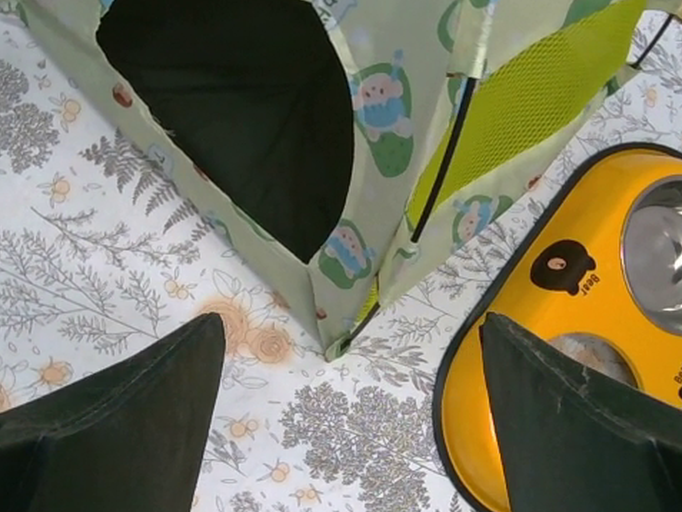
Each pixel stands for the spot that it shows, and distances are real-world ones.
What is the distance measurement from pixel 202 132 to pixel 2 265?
17.0 centimetres

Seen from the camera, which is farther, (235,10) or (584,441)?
(235,10)

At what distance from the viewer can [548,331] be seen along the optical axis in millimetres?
438

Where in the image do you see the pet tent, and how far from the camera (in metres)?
(329, 76), 0.456 metres

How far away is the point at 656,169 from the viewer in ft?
1.547

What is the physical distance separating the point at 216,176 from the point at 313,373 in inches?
6.69

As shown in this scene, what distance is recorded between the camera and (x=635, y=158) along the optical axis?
19.26 inches

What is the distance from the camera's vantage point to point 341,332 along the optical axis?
1.297 feet

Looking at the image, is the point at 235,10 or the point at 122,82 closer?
the point at 122,82

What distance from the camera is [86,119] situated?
0.417 m

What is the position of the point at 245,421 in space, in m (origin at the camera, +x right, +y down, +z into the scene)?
(-0.072, 0.125, 0.429)

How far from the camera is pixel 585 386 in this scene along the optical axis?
94mm

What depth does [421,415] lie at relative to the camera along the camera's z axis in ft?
1.504

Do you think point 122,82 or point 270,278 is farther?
point 270,278

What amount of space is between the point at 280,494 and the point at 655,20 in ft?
1.810

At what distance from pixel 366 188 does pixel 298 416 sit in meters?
0.215

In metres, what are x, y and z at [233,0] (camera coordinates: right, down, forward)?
(-0.084, -0.201, 0.441)

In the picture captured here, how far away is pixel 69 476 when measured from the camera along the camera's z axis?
72 millimetres
